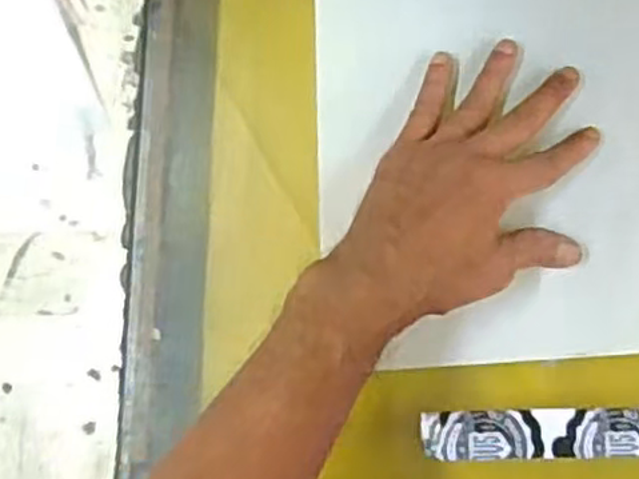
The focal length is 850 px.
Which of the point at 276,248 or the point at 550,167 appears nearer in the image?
the point at 550,167

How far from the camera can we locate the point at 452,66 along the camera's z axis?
483 millimetres

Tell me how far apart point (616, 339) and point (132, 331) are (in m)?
0.270

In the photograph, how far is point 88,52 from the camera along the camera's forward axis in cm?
51.6

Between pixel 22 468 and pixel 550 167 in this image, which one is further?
pixel 22 468

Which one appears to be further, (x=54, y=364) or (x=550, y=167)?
(x=54, y=364)

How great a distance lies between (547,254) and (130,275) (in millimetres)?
233

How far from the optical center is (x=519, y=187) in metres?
0.434

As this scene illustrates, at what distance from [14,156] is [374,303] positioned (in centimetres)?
23.3

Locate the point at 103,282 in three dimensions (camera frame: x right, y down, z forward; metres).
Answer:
(-0.115, 0.022, 0.510)

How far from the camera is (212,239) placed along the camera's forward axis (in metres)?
0.521

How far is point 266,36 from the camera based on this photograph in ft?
1.808

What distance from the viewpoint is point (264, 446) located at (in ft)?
1.231

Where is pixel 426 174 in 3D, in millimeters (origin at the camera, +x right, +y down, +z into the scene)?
(56, -34, 438)

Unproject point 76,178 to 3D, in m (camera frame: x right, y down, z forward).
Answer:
(-0.131, -0.036, 0.514)

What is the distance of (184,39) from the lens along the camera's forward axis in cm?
52.0

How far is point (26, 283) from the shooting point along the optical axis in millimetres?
515

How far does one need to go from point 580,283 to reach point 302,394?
18.0cm

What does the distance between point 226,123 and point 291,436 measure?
0.224m

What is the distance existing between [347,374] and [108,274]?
0.173 metres

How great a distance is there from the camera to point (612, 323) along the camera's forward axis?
466mm
